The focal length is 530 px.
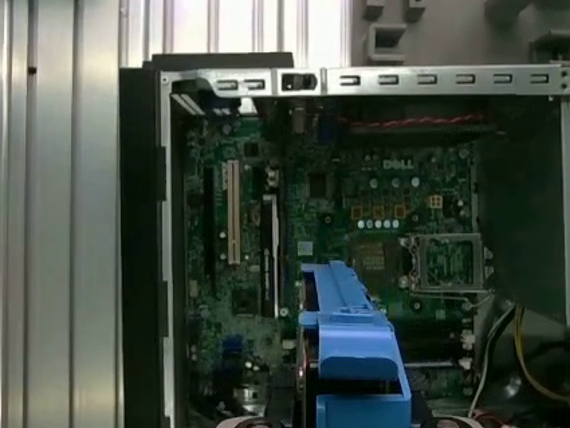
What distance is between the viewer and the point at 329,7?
0.469 metres

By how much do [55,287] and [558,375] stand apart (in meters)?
0.449

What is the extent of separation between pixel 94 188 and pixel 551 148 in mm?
368

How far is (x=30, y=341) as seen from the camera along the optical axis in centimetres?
48.0

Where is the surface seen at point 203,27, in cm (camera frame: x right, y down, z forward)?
(-7.3, -16.7, 47.1)

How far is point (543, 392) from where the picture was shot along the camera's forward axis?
0.418m

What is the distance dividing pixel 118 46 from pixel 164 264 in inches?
10.17

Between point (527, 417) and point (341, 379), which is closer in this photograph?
point (341, 379)

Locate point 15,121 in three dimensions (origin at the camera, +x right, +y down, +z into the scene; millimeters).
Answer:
(-238, -82, 475)

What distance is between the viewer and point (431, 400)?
0.460 meters

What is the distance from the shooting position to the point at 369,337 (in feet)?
0.421

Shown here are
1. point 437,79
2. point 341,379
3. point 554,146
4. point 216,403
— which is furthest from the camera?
point 216,403

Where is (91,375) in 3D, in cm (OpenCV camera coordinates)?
(-16.8, 14.0, 47.9)

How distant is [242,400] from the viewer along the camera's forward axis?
1.484ft

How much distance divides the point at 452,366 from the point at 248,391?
17.4 cm

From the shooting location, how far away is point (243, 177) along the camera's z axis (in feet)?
1.478

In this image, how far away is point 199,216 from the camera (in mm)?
454

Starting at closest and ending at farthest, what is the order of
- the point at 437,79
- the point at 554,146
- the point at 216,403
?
the point at 437,79 → the point at 554,146 → the point at 216,403

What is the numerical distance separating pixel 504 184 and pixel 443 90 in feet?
0.447

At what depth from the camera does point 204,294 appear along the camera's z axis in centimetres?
45.6

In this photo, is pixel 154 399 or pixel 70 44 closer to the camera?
pixel 154 399

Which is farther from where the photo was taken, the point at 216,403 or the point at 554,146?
the point at 216,403

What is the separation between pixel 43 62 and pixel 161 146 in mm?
246
